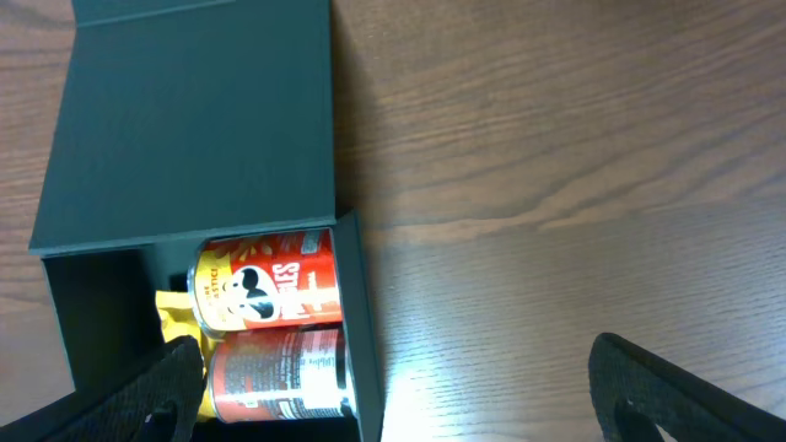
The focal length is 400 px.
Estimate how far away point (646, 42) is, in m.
0.280
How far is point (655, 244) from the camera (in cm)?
30.1
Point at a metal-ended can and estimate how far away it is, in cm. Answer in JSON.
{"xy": [263, 281], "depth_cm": 25.6}
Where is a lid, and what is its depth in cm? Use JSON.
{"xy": [192, 157], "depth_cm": 25.8}
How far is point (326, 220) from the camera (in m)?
0.234
